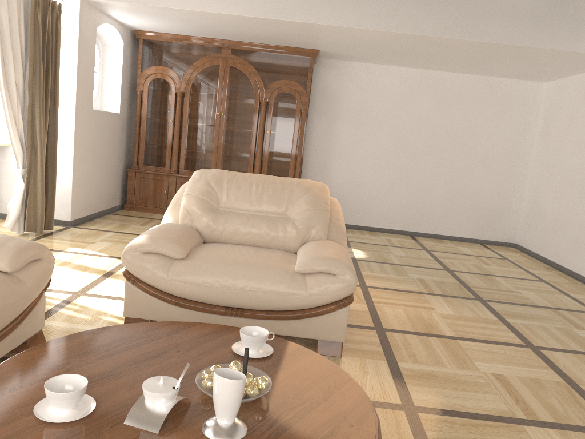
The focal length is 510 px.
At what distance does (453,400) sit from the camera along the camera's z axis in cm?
246

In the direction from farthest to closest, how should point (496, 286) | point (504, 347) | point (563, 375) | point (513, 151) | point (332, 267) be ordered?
point (513, 151) → point (496, 286) → point (504, 347) → point (563, 375) → point (332, 267)

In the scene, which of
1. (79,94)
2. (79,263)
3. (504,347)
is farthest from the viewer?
(79,94)

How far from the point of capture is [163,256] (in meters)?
2.78

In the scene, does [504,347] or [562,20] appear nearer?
[504,347]

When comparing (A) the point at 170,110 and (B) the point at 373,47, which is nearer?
(B) the point at 373,47

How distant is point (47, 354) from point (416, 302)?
2.97 metres

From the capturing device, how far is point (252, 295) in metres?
2.74

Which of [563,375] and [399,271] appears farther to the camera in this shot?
[399,271]

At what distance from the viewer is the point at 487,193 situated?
7.13 metres

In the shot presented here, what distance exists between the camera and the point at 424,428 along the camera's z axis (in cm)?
217

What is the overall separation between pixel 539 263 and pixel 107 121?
216 inches

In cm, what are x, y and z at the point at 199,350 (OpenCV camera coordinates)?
(-33, 46, 178)

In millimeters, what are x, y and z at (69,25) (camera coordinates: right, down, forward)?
(-2212, -1928, 5036)

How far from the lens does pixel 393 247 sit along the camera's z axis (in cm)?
622

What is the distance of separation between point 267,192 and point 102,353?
1.82 meters

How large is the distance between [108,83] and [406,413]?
553 cm

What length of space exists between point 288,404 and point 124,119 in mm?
5803

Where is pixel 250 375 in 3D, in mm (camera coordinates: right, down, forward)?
(-123, 455, 1481)

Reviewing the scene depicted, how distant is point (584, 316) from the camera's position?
4153mm

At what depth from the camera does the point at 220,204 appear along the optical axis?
10.9 feet

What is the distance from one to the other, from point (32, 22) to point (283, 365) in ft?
13.6

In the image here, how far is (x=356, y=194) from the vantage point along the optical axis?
7196 millimetres
